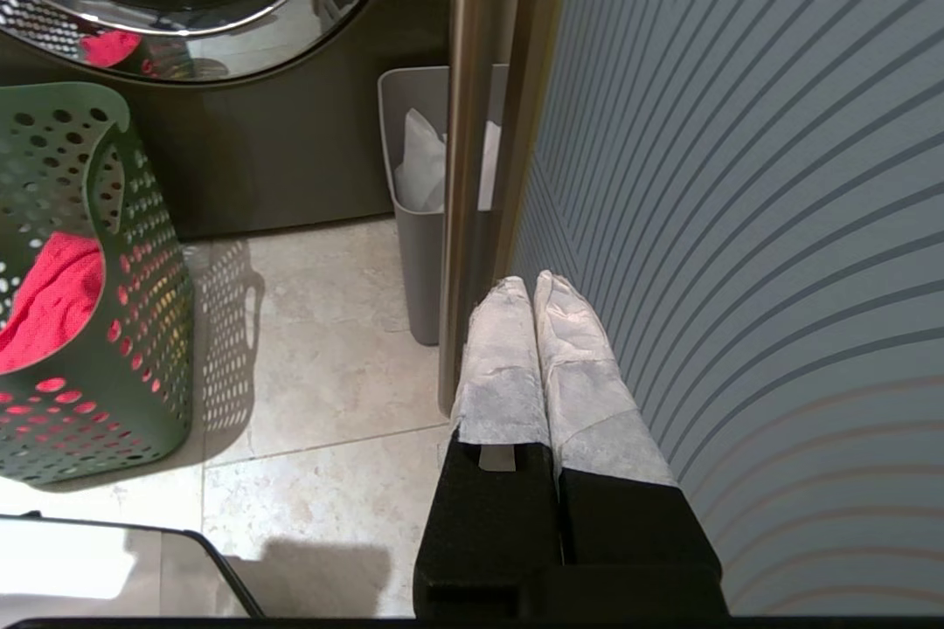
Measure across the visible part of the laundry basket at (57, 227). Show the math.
Real size ≈ 46.1 cm
Endpoints: (57, 84), (57, 480)
Size in the image = 480 − 84 = 396 px
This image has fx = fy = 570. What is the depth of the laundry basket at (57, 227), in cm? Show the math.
Distance = focal length × real size / size in the image = 570 × 46.1 / 396 = 66.4 cm
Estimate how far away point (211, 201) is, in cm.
83.9
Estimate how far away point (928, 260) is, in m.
0.154
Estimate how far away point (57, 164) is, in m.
0.708
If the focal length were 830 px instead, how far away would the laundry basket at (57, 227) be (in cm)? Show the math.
Distance = focal length × real size / size in the image = 830 × 46.1 / 396 = 96.6 cm
